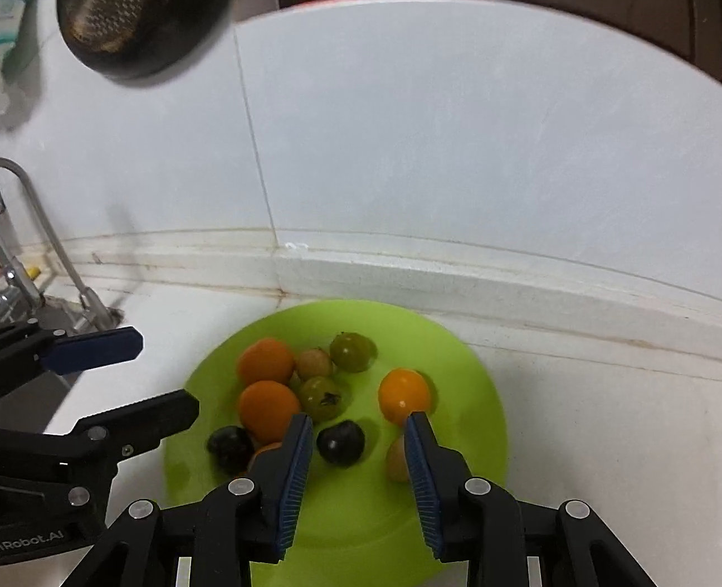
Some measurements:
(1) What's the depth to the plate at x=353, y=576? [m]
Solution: 0.125
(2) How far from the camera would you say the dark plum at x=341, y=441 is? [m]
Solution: 0.177
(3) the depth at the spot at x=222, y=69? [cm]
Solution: 20.4
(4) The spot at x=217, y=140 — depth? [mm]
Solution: 246
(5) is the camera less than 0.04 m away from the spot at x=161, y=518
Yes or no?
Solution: No
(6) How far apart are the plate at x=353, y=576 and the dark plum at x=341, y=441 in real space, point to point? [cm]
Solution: 7.6
